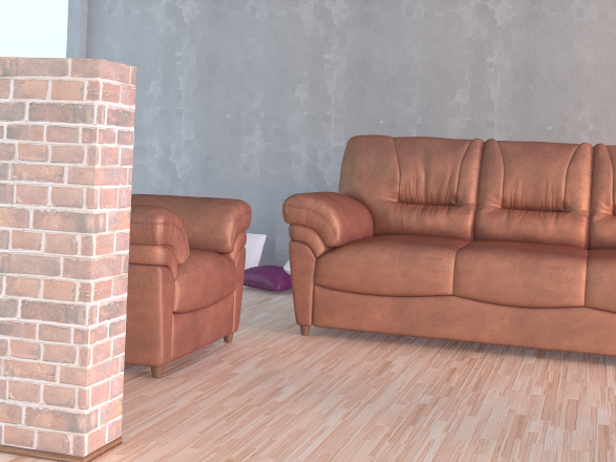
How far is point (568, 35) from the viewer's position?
553cm

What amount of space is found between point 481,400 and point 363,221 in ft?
5.05

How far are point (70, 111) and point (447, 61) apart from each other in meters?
3.72

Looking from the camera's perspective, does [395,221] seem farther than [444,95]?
No

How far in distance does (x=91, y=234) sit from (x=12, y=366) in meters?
0.43

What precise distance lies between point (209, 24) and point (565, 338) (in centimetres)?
340

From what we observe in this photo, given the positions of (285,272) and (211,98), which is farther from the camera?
(211,98)

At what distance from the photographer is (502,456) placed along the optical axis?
8.81 ft

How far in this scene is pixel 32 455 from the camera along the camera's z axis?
2.53 meters

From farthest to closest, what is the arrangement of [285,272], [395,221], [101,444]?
[285,272], [395,221], [101,444]

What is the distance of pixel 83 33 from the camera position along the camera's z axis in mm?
6451

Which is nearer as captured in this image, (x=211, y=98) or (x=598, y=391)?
(x=598, y=391)

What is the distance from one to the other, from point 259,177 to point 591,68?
2.22 m

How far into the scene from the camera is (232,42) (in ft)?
20.3

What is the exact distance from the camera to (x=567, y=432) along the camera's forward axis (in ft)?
9.69

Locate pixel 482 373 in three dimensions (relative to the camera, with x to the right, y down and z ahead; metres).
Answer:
(0.69, 0.56, 3.72)

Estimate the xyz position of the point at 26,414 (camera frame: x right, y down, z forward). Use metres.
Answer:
(-0.75, 0.48, 2.53)

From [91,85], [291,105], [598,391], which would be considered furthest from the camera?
[291,105]

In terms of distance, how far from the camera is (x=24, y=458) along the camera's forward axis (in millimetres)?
2520

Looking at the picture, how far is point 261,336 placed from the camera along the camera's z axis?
14.0 feet

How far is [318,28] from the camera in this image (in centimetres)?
599

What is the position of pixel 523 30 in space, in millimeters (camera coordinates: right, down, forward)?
(1318, -1224, 5605)

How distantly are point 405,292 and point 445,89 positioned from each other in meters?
2.04
